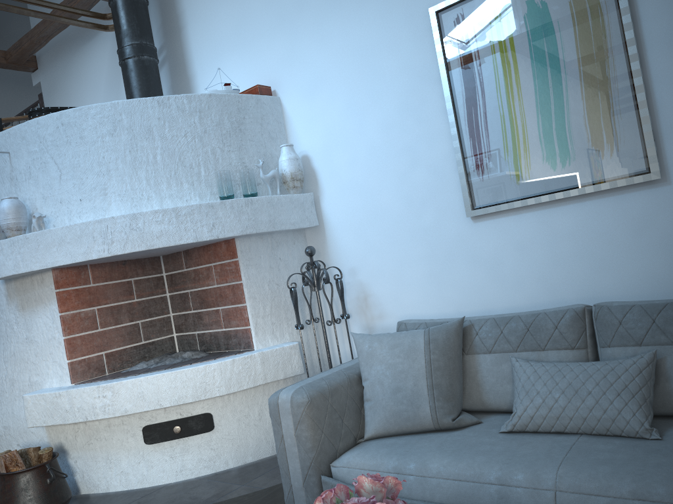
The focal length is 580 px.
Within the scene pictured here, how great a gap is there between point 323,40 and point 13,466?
308 centimetres

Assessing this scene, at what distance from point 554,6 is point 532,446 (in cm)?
207

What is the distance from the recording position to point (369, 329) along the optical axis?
3758 mm

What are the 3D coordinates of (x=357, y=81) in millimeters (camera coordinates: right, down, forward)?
(129, -1062, 3631)

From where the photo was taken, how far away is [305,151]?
395 cm

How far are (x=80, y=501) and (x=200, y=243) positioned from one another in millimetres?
1659

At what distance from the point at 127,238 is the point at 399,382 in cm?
182

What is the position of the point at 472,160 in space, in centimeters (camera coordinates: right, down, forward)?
(74, -50, 318)

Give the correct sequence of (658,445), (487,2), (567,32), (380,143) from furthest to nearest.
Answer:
(380,143) > (487,2) > (567,32) > (658,445)

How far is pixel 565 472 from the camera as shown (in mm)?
1860

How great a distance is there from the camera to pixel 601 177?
2782 millimetres

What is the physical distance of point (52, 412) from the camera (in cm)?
342

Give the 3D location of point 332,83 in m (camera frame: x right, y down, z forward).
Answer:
(-0.03, -1.09, 3.75)

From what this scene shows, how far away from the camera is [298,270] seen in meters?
3.91

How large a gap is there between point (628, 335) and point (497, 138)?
129cm

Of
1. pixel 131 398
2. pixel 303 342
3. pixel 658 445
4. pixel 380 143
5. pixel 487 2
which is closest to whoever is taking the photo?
pixel 658 445

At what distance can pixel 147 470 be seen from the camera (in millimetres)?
3448

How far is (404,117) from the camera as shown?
3449 mm

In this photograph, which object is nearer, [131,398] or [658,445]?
[658,445]

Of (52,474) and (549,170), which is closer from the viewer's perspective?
(549,170)

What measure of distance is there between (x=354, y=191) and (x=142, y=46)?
1982 mm

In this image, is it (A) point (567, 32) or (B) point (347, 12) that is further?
(B) point (347, 12)

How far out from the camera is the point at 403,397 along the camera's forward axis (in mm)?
2452
